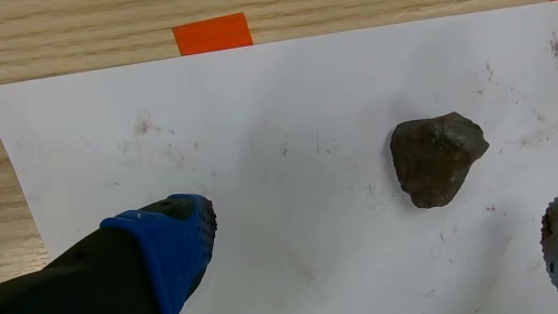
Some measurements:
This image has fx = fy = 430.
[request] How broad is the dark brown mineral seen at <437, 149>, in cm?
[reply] 2.5
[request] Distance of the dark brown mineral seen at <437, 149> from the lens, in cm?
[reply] 11.0
